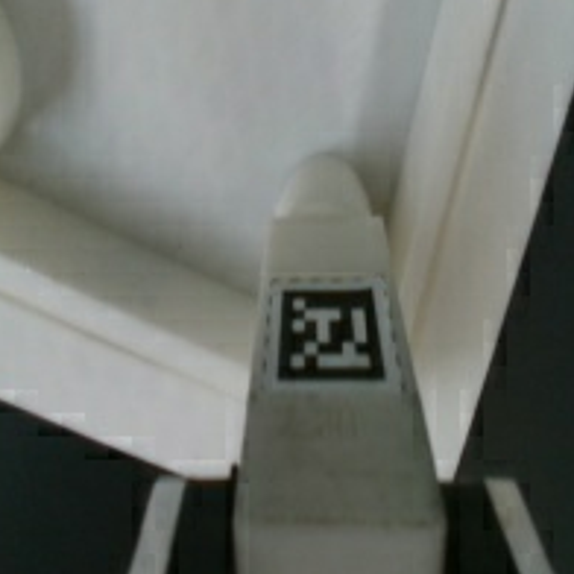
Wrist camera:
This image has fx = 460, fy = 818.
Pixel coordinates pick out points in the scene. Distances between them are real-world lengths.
Please compute the straight-line distance between the spot at (511, 431) and the spot at (244, 150).
About 0.113 metres

From the camera, how far is the spot at (127, 60)?
About 0.140 metres

Which one is farther, camera-wise: the spot at (511, 431) or the spot at (209, 393)?
The spot at (511, 431)

Depth estimate for the spot at (326, 115), please.
About 0.142 metres

I need to know if the spot at (244, 150) is closer than 0.091 metres to the camera. Reply YES or NO.
NO

